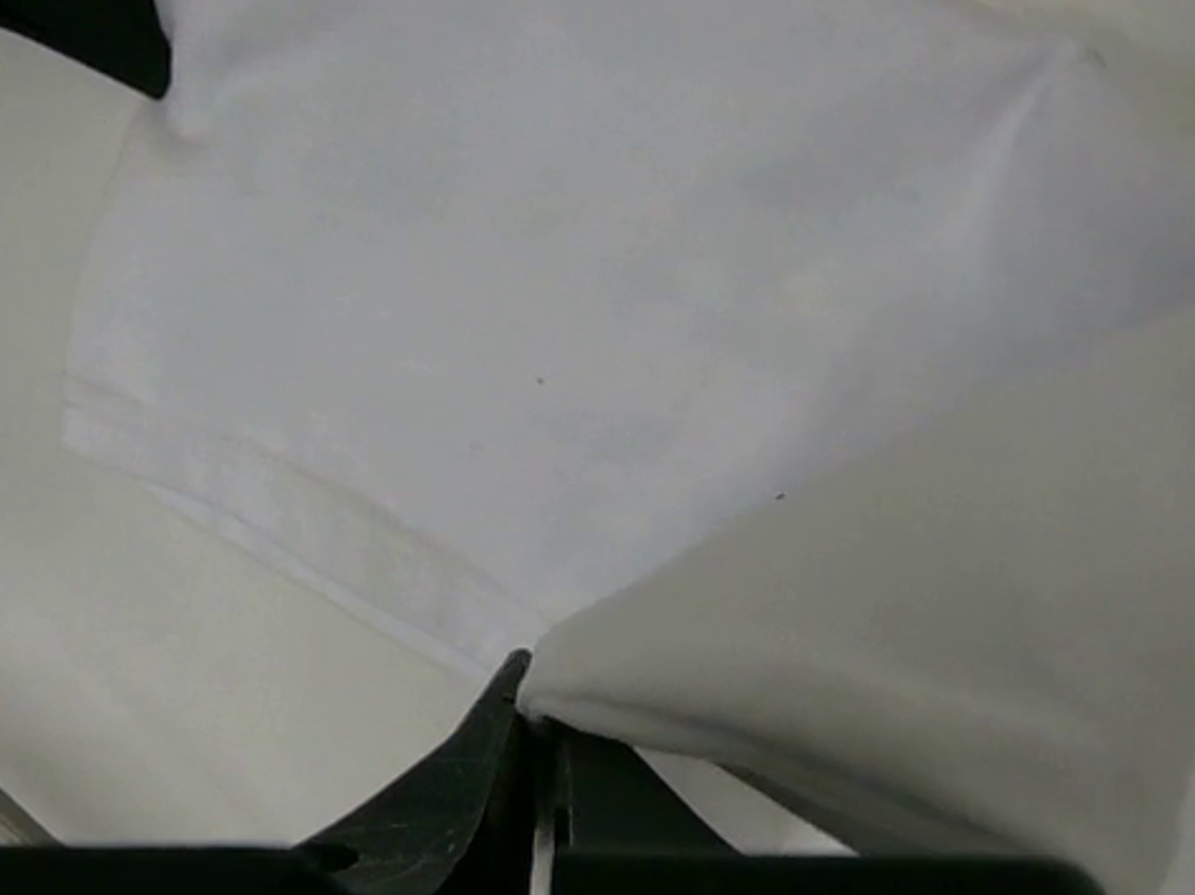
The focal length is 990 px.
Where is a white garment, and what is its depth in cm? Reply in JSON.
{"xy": [510, 263], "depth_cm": 21.0}
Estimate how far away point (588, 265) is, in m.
0.205
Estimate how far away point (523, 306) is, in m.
0.213
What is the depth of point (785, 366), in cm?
20.3
